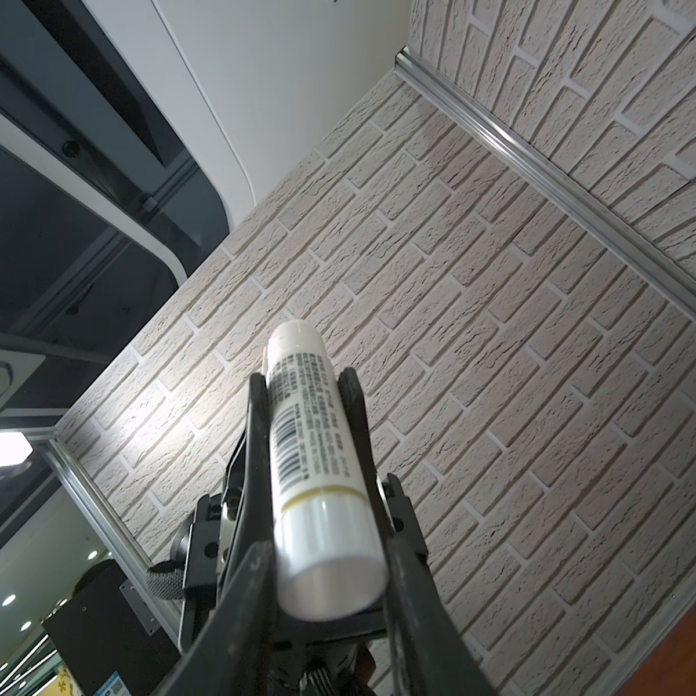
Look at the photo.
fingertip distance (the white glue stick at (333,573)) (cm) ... 1.0
